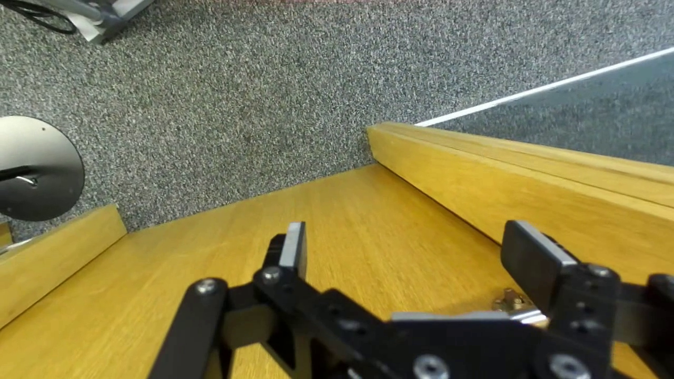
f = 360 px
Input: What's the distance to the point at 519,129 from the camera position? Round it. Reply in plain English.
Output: Measured from the camera, the point at 519,129 is 1.2 m away.
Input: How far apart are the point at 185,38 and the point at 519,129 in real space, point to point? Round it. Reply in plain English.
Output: As the crow flies, the point at 185,38 to the point at 519,129 is 1.1 m.
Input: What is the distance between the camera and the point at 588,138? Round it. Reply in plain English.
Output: Relative to the camera, the point at 588,138 sits at a depth of 1.3 m.
